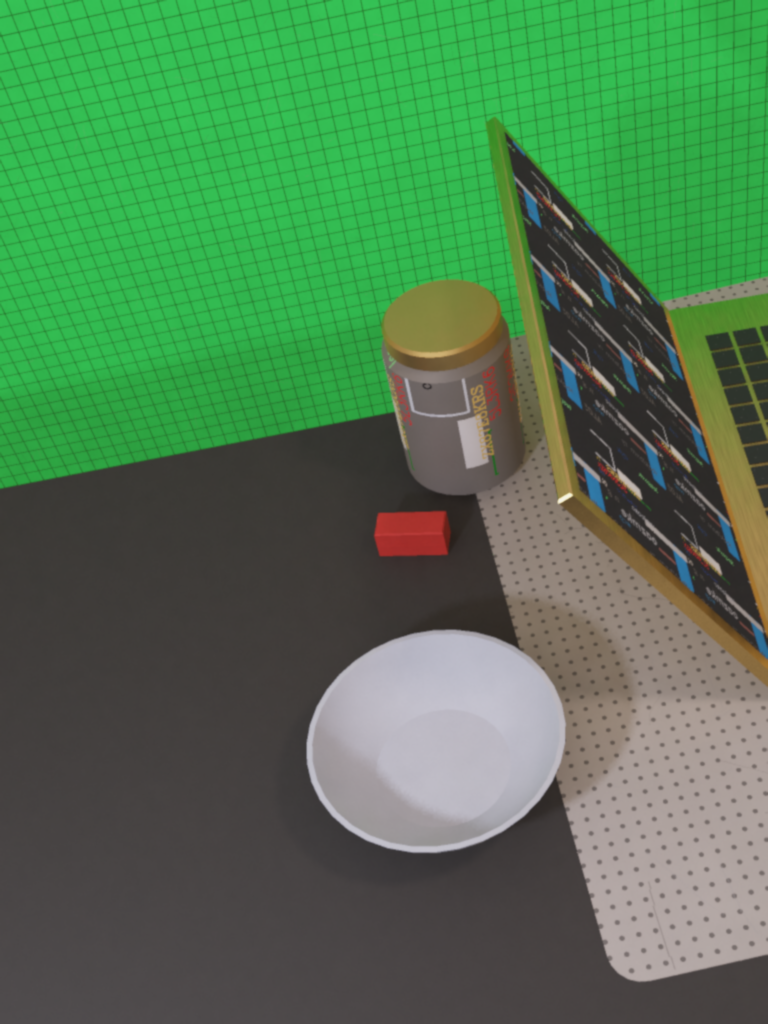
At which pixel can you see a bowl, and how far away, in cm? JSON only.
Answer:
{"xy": [436, 741], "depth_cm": 74.7}

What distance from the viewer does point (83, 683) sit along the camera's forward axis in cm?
82.9

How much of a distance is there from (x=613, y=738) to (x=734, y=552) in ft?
0.436

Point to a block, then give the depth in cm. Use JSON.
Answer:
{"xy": [412, 533], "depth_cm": 83.7}

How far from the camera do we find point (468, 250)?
1.289 metres

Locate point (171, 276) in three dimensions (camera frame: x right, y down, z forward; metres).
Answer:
(-0.207, -0.229, 1.281)

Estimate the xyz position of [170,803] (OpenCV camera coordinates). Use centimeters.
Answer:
(-12.3, 16.7, 75.6)

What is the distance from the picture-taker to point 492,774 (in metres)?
0.726

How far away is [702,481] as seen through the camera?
0.791m

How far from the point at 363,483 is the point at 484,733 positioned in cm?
22.8

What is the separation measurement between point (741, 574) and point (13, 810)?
0.445 m

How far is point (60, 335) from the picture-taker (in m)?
1.320

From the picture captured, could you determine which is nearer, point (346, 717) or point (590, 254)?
point (346, 717)

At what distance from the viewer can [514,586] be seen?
819mm

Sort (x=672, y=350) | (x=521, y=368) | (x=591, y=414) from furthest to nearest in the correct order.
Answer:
1. (x=521, y=368)
2. (x=672, y=350)
3. (x=591, y=414)

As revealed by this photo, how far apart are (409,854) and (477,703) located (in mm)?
97

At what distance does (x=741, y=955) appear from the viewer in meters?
0.637

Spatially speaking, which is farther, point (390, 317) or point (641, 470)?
point (390, 317)

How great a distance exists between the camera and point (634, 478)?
2.255ft
